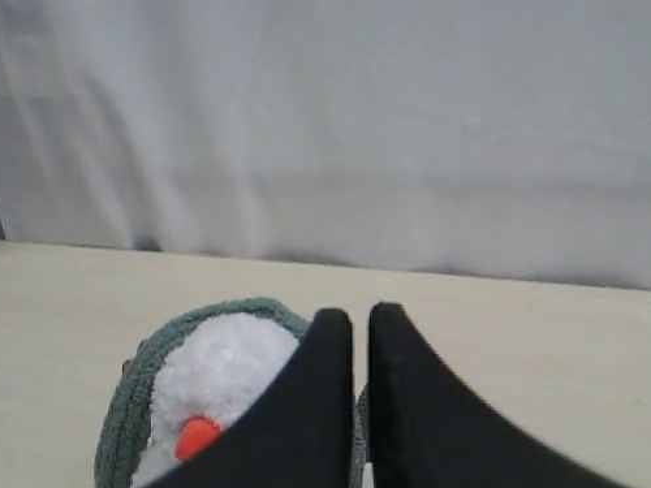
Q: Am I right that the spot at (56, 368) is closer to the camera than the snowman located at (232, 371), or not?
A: nope
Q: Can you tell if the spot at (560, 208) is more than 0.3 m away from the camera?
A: yep
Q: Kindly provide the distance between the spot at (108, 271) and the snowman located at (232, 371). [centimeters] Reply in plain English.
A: Measured point to point, the spot at (108, 271) and the snowman located at (232, 371) are 50.4 cm apart.
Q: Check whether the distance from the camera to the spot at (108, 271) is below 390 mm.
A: nope
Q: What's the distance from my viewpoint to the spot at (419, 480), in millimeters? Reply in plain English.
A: Seen from the camera, the spot at (419, 480) lies at a depth of 63 mm.
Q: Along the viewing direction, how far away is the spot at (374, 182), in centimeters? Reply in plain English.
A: The z-distance from the camera to the spot at (374, 182) is 72.0 cm.
